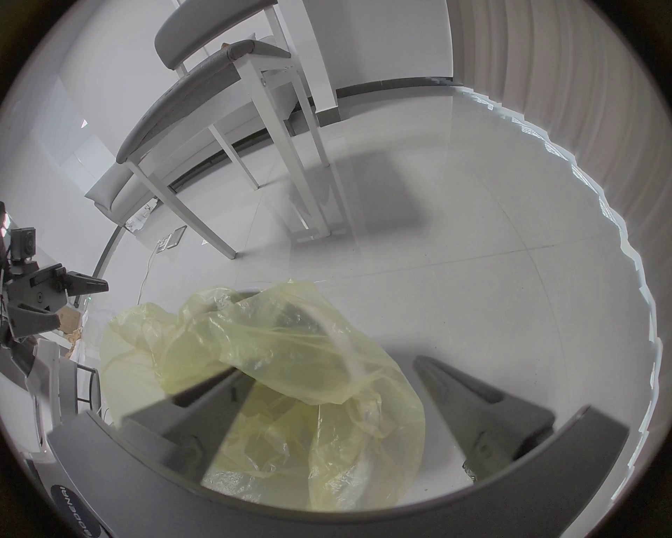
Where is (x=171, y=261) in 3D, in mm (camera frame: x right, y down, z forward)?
(-804, -42, 700)

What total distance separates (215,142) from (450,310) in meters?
1.491

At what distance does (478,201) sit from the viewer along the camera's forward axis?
413mm

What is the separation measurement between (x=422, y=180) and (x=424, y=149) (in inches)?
8.49

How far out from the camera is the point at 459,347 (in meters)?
0.281

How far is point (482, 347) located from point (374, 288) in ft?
0.812

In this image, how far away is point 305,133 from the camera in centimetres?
94.5

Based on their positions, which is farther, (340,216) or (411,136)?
(411,136)

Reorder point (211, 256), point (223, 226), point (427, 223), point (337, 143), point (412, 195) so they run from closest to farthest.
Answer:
point (427, 223) < point (412, 195) < point (211, 256) < point (223, 226) < point (337, 143)

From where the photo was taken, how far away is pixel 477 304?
30.5cm

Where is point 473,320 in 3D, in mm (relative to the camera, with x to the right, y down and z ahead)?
(268, 97, 294)

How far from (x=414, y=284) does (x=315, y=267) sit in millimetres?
237

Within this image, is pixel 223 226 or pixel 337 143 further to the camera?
pixel 337 143

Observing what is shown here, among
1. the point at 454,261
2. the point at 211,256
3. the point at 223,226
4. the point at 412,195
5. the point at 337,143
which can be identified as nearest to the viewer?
the point at 454,261

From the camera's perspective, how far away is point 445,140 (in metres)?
0.588

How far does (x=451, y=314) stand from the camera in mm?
313

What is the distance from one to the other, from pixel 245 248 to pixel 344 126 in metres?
0.855

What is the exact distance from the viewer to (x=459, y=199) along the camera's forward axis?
43.2 cm

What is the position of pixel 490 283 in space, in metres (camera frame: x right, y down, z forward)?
(0.328, 0.028, 0.313)

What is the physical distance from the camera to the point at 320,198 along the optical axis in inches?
22.68

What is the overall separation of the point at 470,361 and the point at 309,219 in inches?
21.17

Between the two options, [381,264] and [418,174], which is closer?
[381,264]

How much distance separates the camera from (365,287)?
0.390 meters
